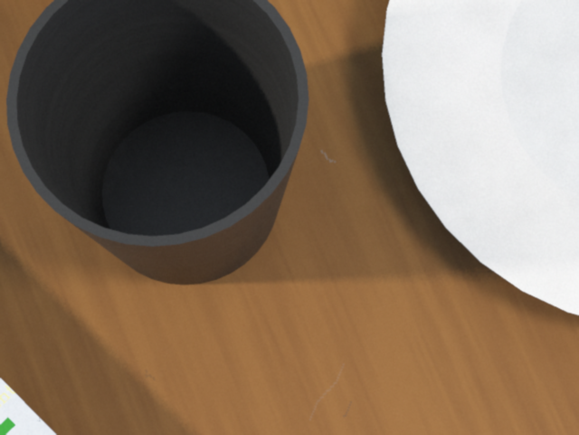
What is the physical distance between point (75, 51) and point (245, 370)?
121 millimetres

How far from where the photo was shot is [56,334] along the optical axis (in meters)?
0.740

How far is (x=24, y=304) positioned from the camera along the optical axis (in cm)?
74.4

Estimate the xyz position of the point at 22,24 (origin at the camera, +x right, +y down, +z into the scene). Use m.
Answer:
(-0.091, -0.066, 0.770)

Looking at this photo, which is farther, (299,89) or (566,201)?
(566,201)

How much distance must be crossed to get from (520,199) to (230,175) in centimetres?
9.6

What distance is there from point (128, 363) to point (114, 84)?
0.091m

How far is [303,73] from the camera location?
656 millimetres

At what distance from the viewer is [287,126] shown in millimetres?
687

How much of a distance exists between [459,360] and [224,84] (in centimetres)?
11.7

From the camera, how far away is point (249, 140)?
0.751m

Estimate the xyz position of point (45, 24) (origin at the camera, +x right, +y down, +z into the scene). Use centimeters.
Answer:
(-7.2, -5.7, 66.4)

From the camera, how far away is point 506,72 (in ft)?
2.473

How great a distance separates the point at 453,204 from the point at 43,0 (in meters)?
0.160

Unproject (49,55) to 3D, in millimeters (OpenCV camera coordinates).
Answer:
(-72, -48, 676)

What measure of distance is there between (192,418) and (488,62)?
154mm

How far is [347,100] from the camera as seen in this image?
0.758 metres

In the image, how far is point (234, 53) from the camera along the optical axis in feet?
2.308

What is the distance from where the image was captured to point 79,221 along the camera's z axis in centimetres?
64.7

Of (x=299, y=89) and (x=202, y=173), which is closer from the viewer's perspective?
(x=299, y=89)
